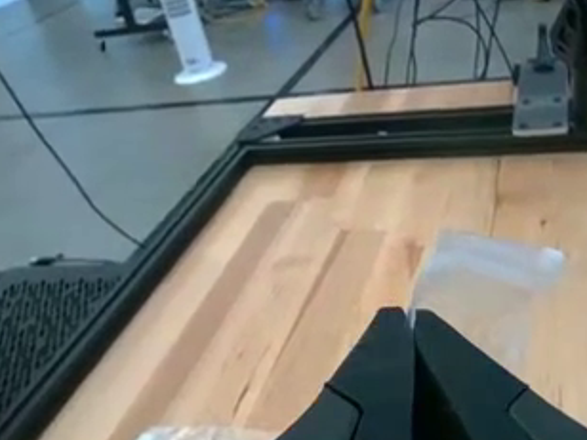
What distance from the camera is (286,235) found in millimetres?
553

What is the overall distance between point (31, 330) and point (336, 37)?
117.16 inches

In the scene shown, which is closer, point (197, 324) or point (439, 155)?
point (197, 324)

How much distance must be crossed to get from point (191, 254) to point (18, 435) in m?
0.210

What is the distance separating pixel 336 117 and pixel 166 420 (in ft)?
1.334

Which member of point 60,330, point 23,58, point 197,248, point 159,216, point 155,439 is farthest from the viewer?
point 23,58

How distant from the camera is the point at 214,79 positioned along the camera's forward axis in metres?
3.375

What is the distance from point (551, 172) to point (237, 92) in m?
2.699

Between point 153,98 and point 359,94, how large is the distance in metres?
2.702

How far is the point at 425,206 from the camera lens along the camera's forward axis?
53.6 cm

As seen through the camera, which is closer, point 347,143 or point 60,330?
point 347,143

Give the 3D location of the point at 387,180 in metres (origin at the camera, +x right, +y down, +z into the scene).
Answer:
(0.092, -0.038, 0.591)

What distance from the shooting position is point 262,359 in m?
0.428

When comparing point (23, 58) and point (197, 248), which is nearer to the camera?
point (197, 248)

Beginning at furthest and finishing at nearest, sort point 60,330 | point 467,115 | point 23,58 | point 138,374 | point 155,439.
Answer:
point 23,58 → point 60,330 → point 467,115 → point 138,374 → point 155,439

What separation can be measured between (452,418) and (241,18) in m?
4.487

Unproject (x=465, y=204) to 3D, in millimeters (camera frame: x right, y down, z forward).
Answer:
(150, -13, 524)

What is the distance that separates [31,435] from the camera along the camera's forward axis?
417 millimetres

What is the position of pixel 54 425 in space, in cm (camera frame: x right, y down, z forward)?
(-15.9, 13.8, 42.6)

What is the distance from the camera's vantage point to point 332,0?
4.088 metres

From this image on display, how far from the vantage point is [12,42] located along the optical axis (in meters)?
5.156

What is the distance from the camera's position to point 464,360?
0.266ft

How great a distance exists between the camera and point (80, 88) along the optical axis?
378.3cm
